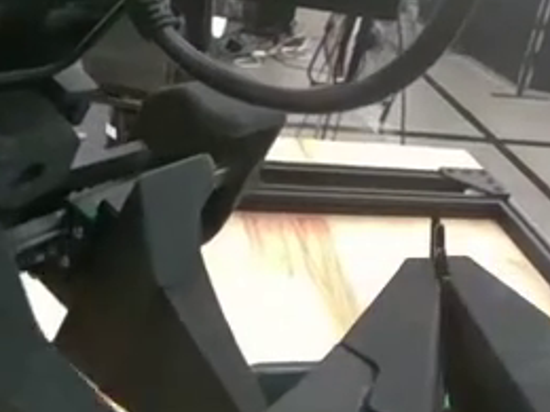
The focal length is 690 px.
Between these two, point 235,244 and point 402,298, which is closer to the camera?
point 402,298

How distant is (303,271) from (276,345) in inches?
3.86

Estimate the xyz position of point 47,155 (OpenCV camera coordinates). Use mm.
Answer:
(-46, -11, 148)

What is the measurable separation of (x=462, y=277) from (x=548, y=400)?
0.113ft

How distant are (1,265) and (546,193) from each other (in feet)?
9.976

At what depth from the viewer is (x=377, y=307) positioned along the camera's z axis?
8.5 cm

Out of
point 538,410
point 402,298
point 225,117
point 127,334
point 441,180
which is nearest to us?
point 538,410

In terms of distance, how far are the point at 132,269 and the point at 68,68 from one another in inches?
1.95

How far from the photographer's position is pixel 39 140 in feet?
0.481

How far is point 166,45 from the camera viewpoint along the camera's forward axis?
0.164 meters

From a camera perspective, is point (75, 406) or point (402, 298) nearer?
point (402, 298)

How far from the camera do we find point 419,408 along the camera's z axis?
0.061 m

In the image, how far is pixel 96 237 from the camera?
17.1cm

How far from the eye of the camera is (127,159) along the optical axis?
183mm

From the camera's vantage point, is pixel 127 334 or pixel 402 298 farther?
pixel 127 334

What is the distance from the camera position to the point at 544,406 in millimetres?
59

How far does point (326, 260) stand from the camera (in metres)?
0.601

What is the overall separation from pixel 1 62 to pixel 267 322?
0.394 metres

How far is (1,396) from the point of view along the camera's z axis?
4.91 inches

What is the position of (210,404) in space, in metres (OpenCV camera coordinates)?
(-0.014, 0.045, 0.162)

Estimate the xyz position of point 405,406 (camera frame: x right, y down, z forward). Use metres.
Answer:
(0.012, 0.018, 0.061)

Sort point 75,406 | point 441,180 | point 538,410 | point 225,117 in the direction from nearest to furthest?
point 538,410 → point 75,406 → point 225,117 → point 441,180

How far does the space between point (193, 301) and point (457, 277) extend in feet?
0.271
